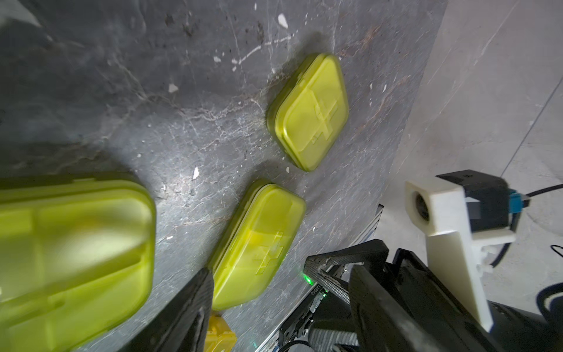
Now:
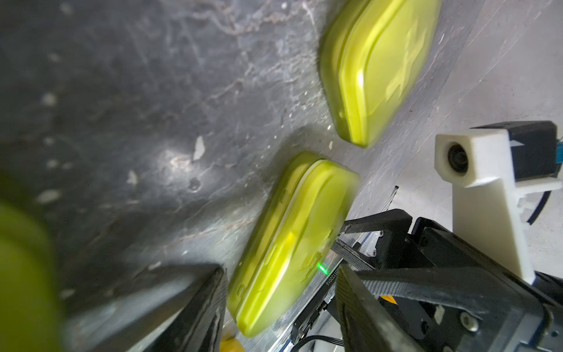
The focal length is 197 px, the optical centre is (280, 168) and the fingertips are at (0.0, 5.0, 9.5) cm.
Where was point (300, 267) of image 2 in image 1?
[255, 257]
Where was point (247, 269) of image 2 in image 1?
[219, 251]
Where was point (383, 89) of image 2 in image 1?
[308, 136]
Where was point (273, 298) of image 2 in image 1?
[233, 277]
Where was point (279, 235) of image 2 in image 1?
[240, 230]
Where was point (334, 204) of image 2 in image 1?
[278, 213]
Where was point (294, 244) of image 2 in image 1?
[249, 238]
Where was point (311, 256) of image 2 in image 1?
[265, 251]
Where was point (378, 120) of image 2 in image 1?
[311, 153]
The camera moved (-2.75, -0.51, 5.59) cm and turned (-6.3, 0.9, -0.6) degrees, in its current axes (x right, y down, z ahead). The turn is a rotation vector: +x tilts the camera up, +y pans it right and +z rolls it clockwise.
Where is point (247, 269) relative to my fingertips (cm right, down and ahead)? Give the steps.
In image 1: (219, 251)
Lens distortion: small
Without the rotation = (219, 251) rotated by (6.3, -0.9, 0.6) degrees = (217, 226)
Shift in y = 226 - 269 = -43 px
Pixels from centre = 226 - 168 = 58 px
Depth = (focal length × move down - pixels from centre × move ahead) / shift = (197 × (-0.51) - 58 × 5.59) / (-43) = (-100.47 - 324.22) / (-43) = -424.69 / (-43) = 9.9 cm
Right of the camera ≈ -1.7 cm
Down from the camera ≈ 4.7 cm
From the fingertips = (right, down, depth) - fingertips = (-1.7, 4.7, 9.9) - (0.0, 5.0, 9.5) = (-1.7, -0.3, 0.4) cm
Is that point where the fingertips would close? yes
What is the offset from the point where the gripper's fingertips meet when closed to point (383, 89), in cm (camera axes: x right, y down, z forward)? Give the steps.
In image 1: (308, 136)
Lens distortion: small
Without the rotation = (308, 136) rotated by (6.3, -0.9, 0.6) degrees = (306, 114)
Shift in x = 306 - 383 = -77 px
Pixels from centre = 306 - 280 = 26 px
Depth = (focal length × move right - pixels from centre × move ahead) / shift = (197 × (-2.75) - 26 × 5.59) / (-77) = (-541.75 - 145.34) / (-77) = -687.09 / (-77) = 8.9 cm
Right of the camera ≈ 4.7 cm
Down from the camera ≈ -3.3 cm
From the fingertips = (right, down, depth) - fingertips = (4.7, -3.3, 8.9) - (0.0, 5.0, 9.5) = (4.7, -8.3, -0.6) cm
Is that point where the fingertips would close? no
